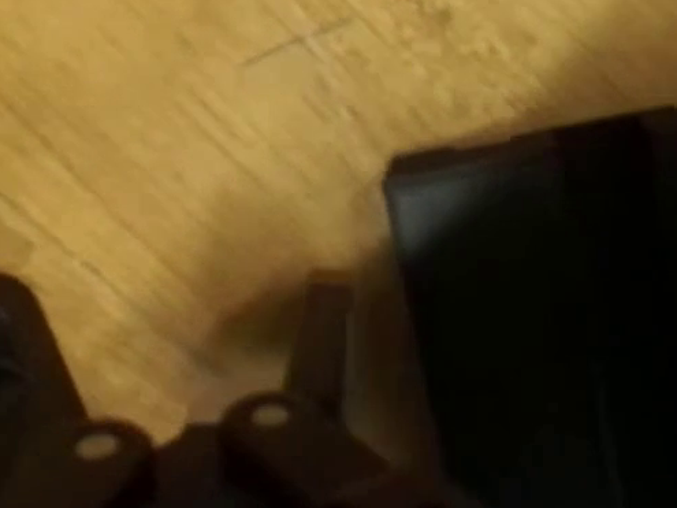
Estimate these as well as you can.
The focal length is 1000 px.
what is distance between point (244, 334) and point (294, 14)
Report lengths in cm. 5.4 centimeters
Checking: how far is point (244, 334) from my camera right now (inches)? 6.7 inches
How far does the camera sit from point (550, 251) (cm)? 14.3 centimeters
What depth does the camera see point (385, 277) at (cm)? 16.3 centimeters
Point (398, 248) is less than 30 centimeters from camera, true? yes
